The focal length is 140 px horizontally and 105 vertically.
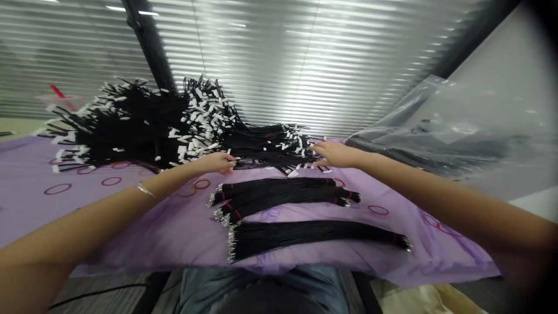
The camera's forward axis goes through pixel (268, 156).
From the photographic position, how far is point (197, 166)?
0.270m

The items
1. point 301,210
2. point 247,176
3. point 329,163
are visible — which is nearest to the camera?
point 301,210

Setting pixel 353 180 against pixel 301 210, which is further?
pixel 353 180

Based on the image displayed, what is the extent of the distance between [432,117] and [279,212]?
0.542 m

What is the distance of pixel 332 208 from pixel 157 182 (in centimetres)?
35.7

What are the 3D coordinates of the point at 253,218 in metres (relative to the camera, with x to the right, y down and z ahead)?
(-0.029, 0.163, 0.274)

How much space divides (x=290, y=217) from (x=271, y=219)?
0.143ft

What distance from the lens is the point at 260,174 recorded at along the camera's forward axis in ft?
1.328

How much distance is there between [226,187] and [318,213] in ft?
0.729

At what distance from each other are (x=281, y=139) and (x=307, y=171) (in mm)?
192

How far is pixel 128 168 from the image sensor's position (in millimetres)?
385

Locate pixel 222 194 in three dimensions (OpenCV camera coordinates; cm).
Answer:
(-10.1, 11.1, 30.5)

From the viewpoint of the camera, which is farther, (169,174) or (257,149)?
(257,149)

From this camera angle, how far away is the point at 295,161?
0.465 metres

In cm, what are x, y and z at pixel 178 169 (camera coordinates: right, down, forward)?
(-16.2, 3.1, 24.7)

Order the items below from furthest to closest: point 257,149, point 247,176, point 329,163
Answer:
point 257,149 → point 247,176 → point 329,163

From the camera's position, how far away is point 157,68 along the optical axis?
502 millimetres

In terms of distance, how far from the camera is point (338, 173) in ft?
1.412

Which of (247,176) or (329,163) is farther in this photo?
(247,176)

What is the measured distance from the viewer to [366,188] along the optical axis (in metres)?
0.378

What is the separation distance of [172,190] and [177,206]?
0.243 ft

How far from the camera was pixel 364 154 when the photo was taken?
10.76 inches

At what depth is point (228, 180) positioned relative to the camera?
367 mm
